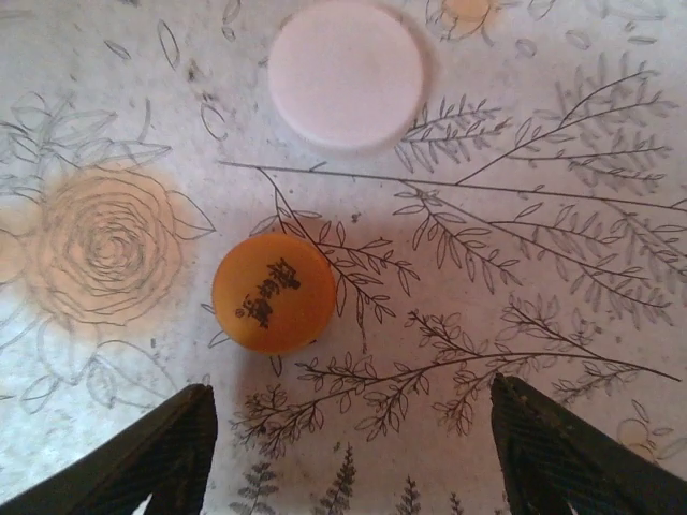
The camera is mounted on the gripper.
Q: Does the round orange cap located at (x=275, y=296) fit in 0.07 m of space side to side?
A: Yes.
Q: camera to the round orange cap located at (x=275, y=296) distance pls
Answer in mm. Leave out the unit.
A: 98
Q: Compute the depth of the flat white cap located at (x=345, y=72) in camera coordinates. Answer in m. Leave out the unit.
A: 0.103
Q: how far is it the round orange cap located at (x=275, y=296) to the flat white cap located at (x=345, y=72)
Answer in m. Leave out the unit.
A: 0.058
